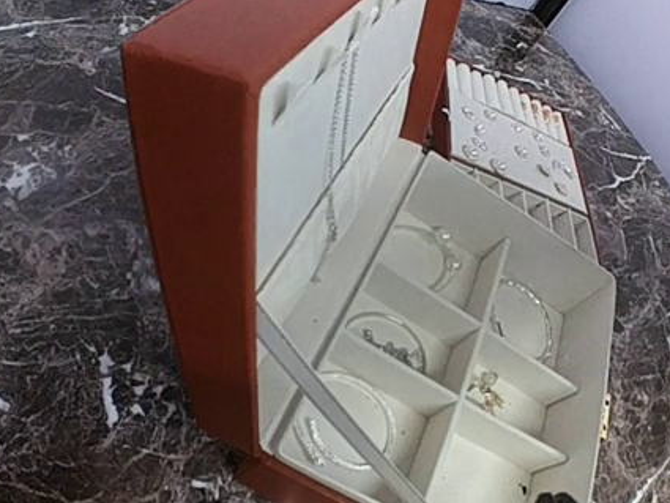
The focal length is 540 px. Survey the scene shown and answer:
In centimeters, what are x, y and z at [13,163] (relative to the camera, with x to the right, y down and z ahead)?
(-20.4, -5.4, 29.8)

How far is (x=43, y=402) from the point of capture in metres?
0.237

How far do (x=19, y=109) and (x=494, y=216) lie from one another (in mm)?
336

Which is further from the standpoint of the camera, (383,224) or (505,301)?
(505,301)

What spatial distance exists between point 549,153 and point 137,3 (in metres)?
0.401

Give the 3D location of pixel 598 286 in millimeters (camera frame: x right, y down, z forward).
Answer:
(190, 26, 360)

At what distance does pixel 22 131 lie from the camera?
0.313 m

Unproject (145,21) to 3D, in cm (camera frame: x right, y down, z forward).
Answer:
(-16.2, -19.2, 41.0)

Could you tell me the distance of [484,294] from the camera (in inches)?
13.39

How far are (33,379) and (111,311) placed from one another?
0.057 metres

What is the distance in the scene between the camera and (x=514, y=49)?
2.081 feet

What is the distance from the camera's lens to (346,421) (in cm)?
15.7

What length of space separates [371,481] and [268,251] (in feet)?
0.499

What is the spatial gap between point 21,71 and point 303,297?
0.276 meters

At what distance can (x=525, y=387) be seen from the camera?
33.5 centimetres

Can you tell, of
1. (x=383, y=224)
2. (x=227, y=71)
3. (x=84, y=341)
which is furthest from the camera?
(x=383, y=224)

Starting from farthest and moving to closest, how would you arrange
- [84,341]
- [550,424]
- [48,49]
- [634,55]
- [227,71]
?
[634,55], [48,49], [550,424], [84,341], [227,71]

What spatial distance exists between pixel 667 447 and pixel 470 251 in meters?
0.238

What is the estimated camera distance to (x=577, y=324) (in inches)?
14.37

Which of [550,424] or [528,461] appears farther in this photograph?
[550,424]

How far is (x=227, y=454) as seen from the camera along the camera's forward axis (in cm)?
26.0

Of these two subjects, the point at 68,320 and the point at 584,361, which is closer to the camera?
the point at 68,320

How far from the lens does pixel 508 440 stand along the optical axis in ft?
0.953
